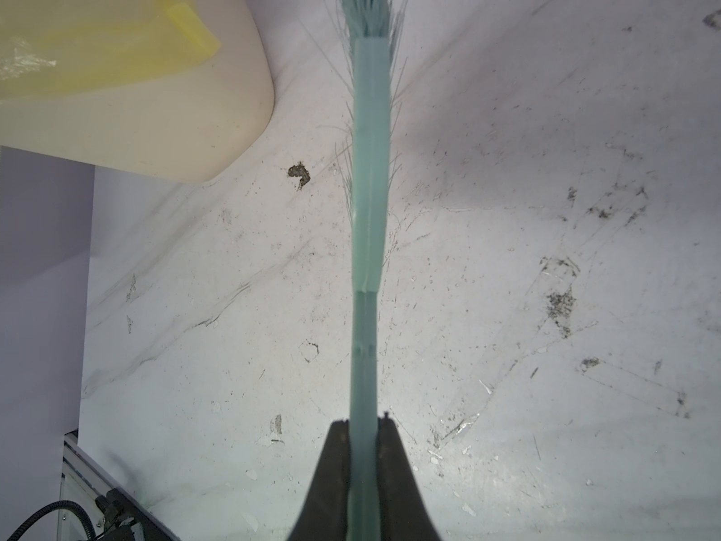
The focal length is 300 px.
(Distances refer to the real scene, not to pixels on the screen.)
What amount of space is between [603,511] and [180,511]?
46.7cm

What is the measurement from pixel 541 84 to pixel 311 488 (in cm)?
25.5

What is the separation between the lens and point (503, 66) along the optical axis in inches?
8.62

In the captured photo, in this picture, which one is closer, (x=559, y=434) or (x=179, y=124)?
(x=559, y=434)

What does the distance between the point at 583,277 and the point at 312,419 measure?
253 millimetres

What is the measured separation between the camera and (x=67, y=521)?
22.07 inches

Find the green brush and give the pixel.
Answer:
[368,187]

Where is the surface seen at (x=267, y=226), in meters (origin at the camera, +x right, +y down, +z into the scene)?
(-0.104, -0.047, 0.337)

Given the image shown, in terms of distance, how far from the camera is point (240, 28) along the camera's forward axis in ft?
0.976

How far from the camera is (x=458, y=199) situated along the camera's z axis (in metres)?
0.234

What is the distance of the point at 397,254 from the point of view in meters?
0.258

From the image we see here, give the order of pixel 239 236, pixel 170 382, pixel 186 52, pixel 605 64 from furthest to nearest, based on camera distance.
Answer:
pixel 170 382 → pixel 239 236 → pixel 186 52 → pixel 605 64

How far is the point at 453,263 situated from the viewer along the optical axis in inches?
9.25

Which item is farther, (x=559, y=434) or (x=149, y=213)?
(x=149, y=213)

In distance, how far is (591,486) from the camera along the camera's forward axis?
0.191 meters

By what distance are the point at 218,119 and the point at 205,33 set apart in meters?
0.077

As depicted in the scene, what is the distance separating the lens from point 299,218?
31.4cm

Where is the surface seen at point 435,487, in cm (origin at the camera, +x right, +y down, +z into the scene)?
(5.7, 15.6, 23.9)
